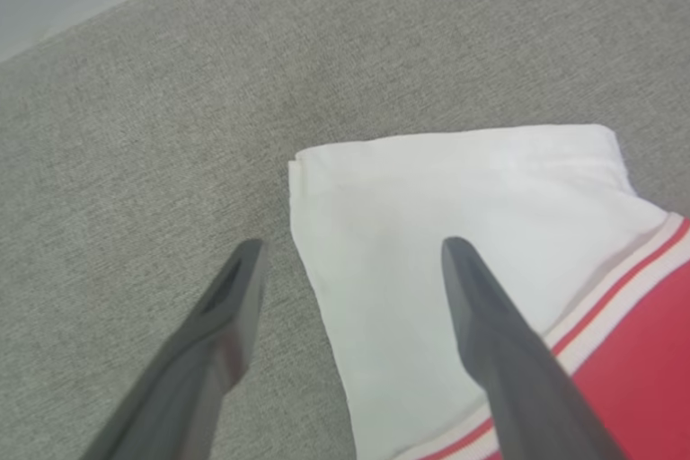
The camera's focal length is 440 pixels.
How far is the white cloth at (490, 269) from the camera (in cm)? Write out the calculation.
Real span ≈ 14.5 cm
Edges: (322, 316), (662, 223)
Span in the image = √((662 − 322)² + (316 − 223)²) = 352 px
Depth = focal length × real span ÷ span in the image = 440 × 14.5 ÷ 352 = 18.1 cm
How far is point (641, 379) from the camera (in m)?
0.173
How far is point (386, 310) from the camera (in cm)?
17.2
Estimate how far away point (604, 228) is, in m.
0.179
